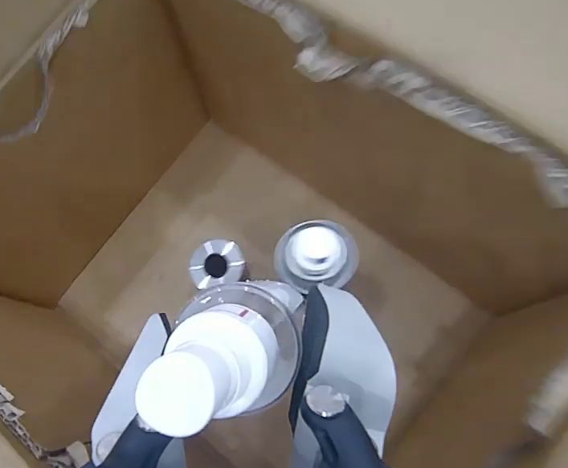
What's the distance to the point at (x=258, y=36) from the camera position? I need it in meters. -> It's 0.229 metres away.
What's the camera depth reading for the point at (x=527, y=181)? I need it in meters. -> About 0.178 metres from the camera.
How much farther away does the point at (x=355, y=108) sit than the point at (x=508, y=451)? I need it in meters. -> Roughly 0.069 metres farther from the camera.
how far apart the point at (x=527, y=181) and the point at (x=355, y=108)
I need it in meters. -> Approximately 0.090 metres.
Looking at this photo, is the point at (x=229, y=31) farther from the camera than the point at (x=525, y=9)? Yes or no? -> Yes.
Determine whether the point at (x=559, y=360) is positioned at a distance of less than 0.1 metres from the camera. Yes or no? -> No.
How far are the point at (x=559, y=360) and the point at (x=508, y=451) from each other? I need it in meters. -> Around 0.045 metres, point to point.
